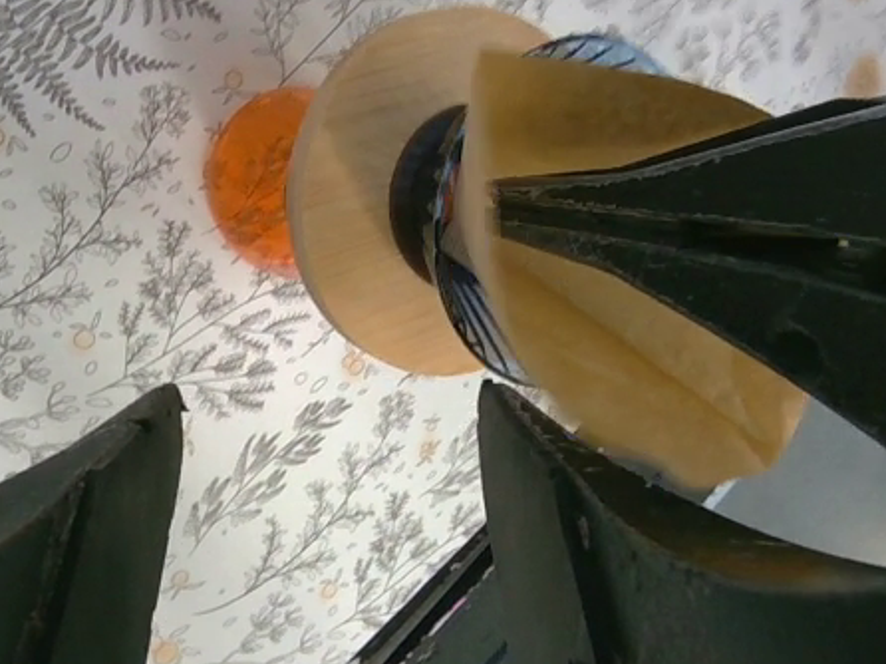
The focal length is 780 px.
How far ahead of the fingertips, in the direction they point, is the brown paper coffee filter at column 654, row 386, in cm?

0.9 cm

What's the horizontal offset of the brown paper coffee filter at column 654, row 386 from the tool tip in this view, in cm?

right: 6.8 cm

